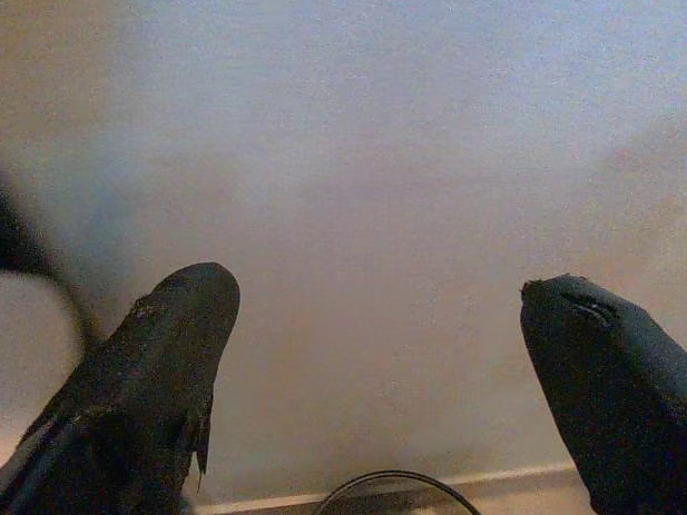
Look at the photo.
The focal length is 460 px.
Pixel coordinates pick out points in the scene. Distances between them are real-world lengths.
Tell me the distance between pixel 423,206 and pixel 337,19. Answer in a sentence.
=> distance from pixel 423,206 to pixel 337,19 is roughly 141mm
For the log: distance between pixel 499,63 and pixel 609,136? Answer in a sentence.
=> The estimated distance from pixel 609,136 to pixel 499,63 is 103mm.
what depth is pixel 499,63 at
Answer in a sentence.
=> Seen from the camera, pixel 499,63 lies at a depth of 255mm.
Work out how far pixel 342,185 is from pixel 355,78. Answer in a sentence.
=> The segment joining pixel 342,185 and pixel 355,78 has a length of 72mm.
closer one? pixel 337,19 / pixel 423,206
Answer in a sentence.
=> Pixel 337,19 and pixel 423,206 differ in depth, and the closer of them is pixel 337,19.
What distance is pixel 355,78 from the camera at? Answer in a sentence.
=> Relative to the camera, pixel 355,78 sits at a depth of 250mm.
